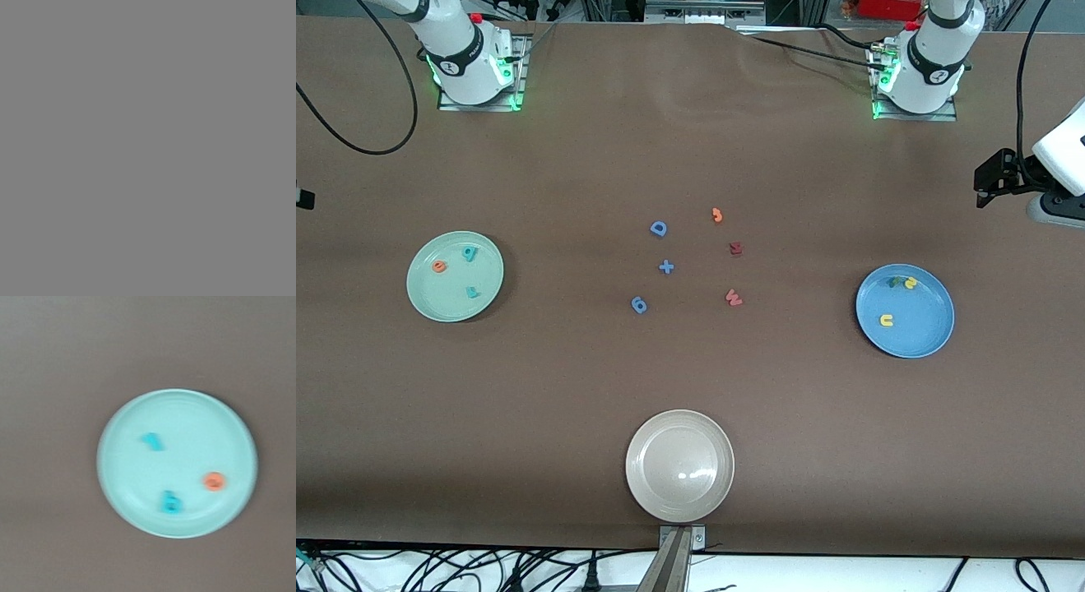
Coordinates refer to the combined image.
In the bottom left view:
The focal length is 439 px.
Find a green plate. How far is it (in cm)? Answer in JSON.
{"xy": [176, 415], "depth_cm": 55.4}
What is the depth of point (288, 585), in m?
0.619
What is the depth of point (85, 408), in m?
0.576
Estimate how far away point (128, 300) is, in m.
0.518
